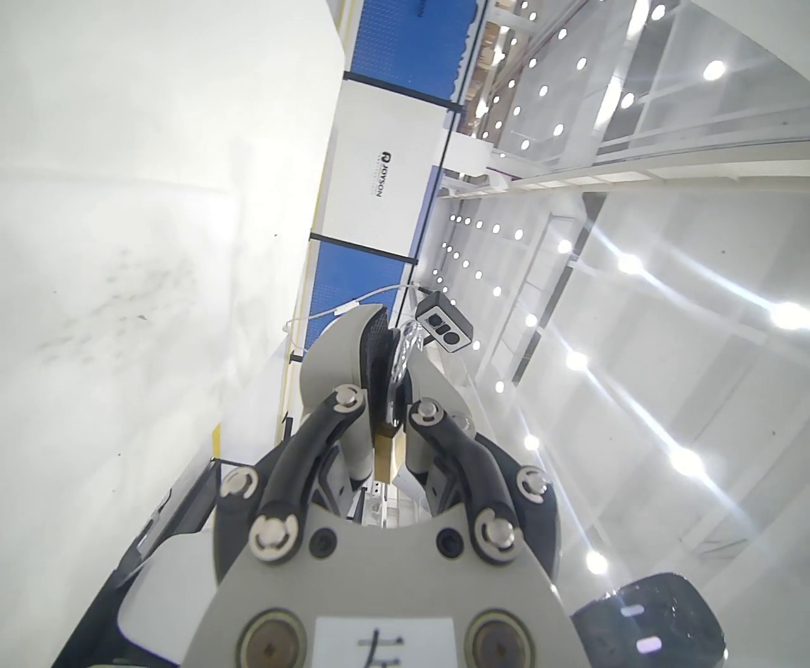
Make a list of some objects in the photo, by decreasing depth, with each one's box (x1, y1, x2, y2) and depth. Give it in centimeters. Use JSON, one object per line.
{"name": "blue partition panel", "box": [305, 242, 404, 349], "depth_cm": 349.4}
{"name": "white partition panel", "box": [322, 80, 447, 256], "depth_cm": 294.6}
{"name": "blue partition panel", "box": [351, 0, 477, 100], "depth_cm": 262.2}
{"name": "black camera", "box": [416, 292, 473, 353], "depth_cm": 32.4}

